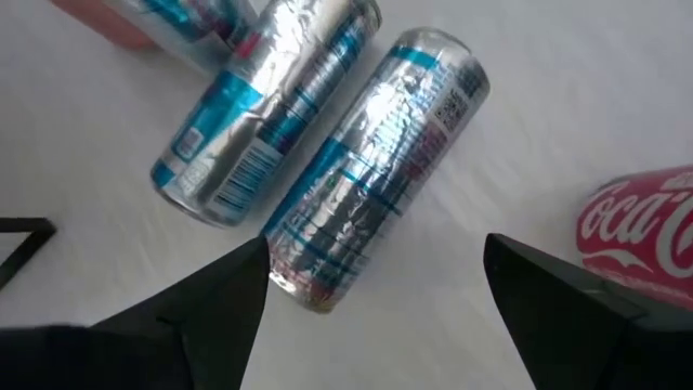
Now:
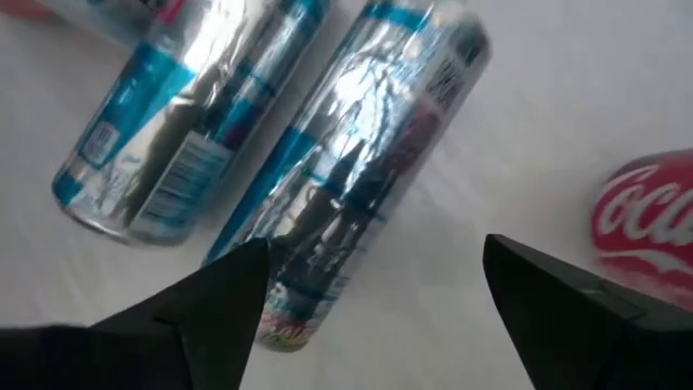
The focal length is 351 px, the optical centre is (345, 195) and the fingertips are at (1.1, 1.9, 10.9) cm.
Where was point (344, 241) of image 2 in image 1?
[368, 226]
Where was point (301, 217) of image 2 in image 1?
[335, 205]
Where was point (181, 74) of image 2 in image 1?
[250, 95]
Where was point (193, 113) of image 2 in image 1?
[257, 124]
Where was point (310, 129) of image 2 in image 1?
[344, 140]
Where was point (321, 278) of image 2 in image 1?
[347, 255]
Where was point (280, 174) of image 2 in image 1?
[320, 173]
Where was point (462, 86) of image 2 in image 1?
[465, 112]
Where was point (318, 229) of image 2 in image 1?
[348, 215]
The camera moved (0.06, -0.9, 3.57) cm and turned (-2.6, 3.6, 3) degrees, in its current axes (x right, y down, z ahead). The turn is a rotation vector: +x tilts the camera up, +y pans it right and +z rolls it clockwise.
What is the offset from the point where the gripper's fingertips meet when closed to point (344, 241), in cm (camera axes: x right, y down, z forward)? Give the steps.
In image 1: (368, 226)
Lens distortion: small
With the camera's turn undone = (368, 226) rotated by (2.6, -3.6, -3) degrees = (347, 209)
Parallax in y = 209 - 241 = -32 px
Pixels from centre = 209 - 195 = 14 px
Depth = (focal length * move down - pixels from centre * move ahead) / parallax = (351 * (-0.9) - 14 * 3.57) / (-32) = (-315.9 - 49.98) / (-32) = -365.88 / (-32) = 11.4 cm
Right of the camera = (x - centre x) * depth / focal length = (344 - 345) * 11.4 / 351 = 0.0 cm
Down from the camera = (y - centre y) * depth / focal length = (241 - 195) * 11.4 / 351 = 1.5 cm
From the fingertips = (right, down, depth) - fingertips = (0.0, 1.5, 11.4) - (1.1, 1.9, 10.9) = (-1.1, -0.4, 0.5) cm
Between the fingers? maybe
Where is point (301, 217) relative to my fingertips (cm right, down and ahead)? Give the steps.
In image 1: (335, 205)
Lens distortion: small
With the camera's turn undone = (335, 205) rotated by (2.6, -3.6, -3) degrees = (313, 190)
Parallax in y = 190 - 217 = -27 px
Pixels from centre = 190 - 195 = -5 px
Depth = (focal length * move down - pixels from centre * move ahead) / parallax = (351 * (-0.9) - (-5) * 3.57) / (-27) = (-315.9 - (-17.85)) / (-27) = -298.05 / (-27) = 11.0 cm
Right of the camera = (x - centre x) * depth / focal length = (301 - 345) * 11.0 / 351 = -1.4 cm
Down from the camera = (y - centre y) * depth / focal length = (217 - 195) * 11.0 / 351 = 0.7 cm
From the fingertips = (right, down, depth) - fingertips = (-1.4, 0.7, 11.0) - (1.1, 1.9, 10.9) = (-2.5, -1.2, 0.1) cm
Between the fingers? maybe
